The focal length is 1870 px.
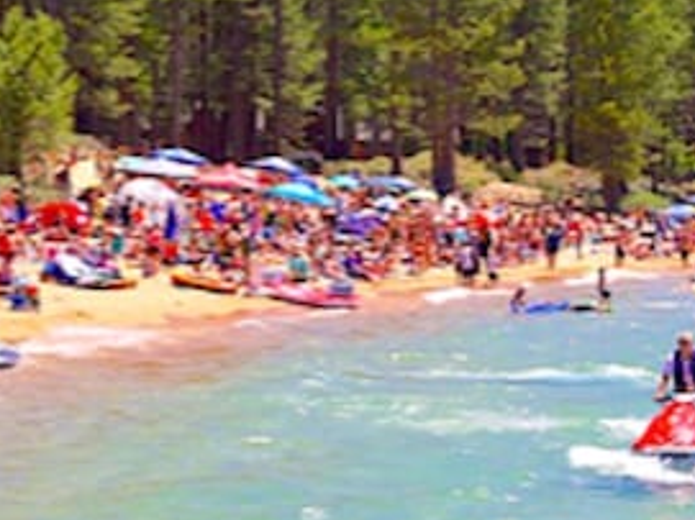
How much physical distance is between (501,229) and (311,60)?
17204 mm

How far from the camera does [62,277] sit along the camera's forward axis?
3869cm

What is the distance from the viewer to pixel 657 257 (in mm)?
62141

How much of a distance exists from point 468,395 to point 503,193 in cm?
4383

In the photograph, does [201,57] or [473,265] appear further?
[201,57]

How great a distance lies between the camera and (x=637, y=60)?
7436 cm

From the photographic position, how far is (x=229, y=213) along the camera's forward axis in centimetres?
5044

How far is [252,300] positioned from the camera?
41.5 metres

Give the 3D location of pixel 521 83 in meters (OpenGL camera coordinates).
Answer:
(6.56, 6.69, -71.54)

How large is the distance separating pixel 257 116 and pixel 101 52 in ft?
56.0

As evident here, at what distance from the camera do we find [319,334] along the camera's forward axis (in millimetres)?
37323

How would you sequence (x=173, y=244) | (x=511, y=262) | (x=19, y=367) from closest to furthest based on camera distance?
(x=19, y=367) → (x=173, y=244) → (x=511, y=262)

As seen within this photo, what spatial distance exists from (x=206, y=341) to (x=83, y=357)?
4027 mm

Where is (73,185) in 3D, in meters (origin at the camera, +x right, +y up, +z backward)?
(-7.91, 2.15, -53.64)

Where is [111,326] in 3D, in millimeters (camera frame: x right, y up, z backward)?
(-4461, -1263, -35260)

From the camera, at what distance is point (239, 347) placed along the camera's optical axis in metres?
34.3

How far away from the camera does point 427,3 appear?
229 ft

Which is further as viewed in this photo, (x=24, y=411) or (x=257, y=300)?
(x=257, y=300)

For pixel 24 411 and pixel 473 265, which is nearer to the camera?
pixel 24 411

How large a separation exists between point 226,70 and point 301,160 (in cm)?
460

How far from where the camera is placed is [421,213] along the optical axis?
188ft

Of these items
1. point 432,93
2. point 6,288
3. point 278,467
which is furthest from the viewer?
point 432,93

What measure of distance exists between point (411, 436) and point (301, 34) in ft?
160
